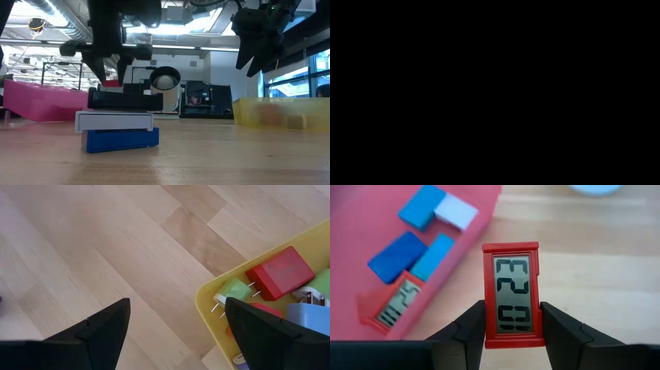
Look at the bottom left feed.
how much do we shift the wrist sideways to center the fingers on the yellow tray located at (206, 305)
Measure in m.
It comes to 0.045 metres right.

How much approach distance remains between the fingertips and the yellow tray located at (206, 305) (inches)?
3.9 inches.

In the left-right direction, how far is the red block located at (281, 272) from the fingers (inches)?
Roughly 4.9 inches right.

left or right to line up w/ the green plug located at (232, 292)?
Right, judging by the image.

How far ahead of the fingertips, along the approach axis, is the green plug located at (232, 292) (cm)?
Around 8.0 centimetres to go.

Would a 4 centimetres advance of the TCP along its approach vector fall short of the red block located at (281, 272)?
Yes

